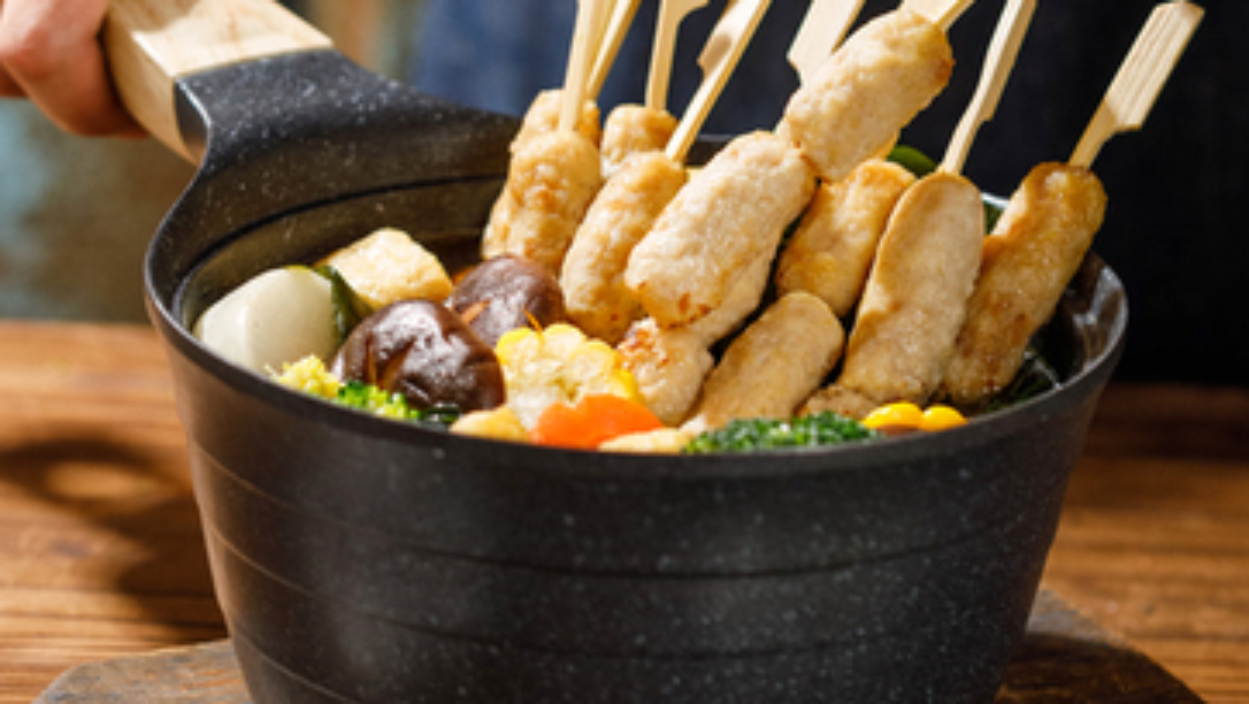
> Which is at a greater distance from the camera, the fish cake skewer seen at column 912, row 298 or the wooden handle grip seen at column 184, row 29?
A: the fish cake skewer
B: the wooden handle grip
B
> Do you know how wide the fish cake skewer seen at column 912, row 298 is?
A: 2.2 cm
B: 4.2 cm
A
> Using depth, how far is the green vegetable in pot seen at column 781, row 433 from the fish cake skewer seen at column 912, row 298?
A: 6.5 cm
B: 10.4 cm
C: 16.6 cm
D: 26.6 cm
A
